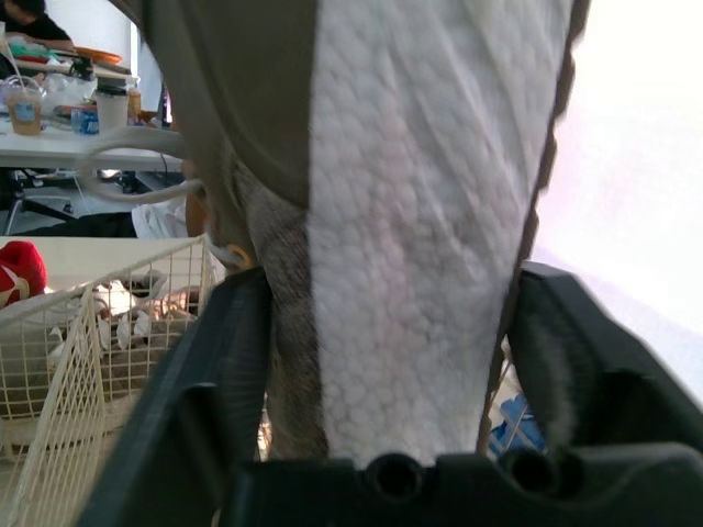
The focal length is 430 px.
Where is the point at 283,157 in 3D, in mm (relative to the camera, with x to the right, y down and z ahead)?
(-11, -18, 75)

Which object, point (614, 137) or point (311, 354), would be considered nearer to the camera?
point (311, 354)

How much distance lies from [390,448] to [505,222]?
2.01 inches

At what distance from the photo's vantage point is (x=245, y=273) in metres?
0.092

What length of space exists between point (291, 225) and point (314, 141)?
16 mm

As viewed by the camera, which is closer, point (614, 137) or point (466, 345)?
point (466, 345)

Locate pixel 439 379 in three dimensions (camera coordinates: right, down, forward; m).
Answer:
(0.018, 0.024, 0.086)

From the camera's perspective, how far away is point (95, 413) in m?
0.338

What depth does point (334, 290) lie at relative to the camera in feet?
0.246

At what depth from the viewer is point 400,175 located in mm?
70

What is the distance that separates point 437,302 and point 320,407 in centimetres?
3.1

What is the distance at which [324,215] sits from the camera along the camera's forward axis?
72 millimetres

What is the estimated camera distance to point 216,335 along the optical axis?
0.239 ft

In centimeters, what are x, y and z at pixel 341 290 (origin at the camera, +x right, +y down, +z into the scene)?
(-0.1, 0.5, 7.5)

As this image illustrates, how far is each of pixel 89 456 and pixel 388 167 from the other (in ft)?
1.212

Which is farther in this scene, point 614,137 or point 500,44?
point 614,137

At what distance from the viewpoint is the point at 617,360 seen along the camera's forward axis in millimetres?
64

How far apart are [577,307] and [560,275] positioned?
0.012 m

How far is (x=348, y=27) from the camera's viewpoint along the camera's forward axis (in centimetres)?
6.4

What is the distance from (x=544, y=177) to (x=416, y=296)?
0.033 m

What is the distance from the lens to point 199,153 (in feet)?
0.318
